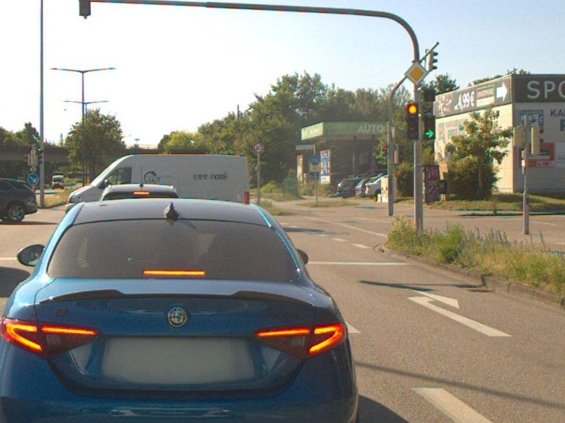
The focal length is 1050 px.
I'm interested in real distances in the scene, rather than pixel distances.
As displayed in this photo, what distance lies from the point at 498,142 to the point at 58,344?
169 ft

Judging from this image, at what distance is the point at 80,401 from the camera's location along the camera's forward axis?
4.45 metres

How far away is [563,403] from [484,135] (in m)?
48.1

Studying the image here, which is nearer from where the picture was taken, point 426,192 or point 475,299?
point 475,299

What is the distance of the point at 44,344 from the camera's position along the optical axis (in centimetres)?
463

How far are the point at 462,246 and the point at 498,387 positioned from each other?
532 inches

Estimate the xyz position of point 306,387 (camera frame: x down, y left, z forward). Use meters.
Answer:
(0.74, -0.10, 4.66)

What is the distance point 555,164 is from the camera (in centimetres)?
5745

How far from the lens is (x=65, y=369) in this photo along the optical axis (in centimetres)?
453

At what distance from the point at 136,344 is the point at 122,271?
0.41 metres

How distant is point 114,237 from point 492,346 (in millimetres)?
6219

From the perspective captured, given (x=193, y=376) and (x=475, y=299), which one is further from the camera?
(x=475, y=299)

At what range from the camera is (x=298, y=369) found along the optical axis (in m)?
4.67

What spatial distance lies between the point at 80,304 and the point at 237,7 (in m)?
20.7

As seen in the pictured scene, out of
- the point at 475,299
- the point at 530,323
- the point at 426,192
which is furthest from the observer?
the point at 426,192

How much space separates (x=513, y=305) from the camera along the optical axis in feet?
47.0

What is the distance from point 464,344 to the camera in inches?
420

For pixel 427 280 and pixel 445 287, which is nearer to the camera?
pixel 445 287

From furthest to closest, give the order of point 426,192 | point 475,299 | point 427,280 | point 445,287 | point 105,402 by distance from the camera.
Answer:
point 426,192 → point 427,280 → point 445,287 → point 475,299 → point 105,402

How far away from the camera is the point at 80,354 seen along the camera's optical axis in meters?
4.54

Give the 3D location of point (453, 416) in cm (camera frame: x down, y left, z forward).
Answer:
(132, -115, 731)

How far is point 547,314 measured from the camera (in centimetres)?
1352

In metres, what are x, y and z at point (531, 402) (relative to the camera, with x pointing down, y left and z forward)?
(1.32, -1.79, 7.88)
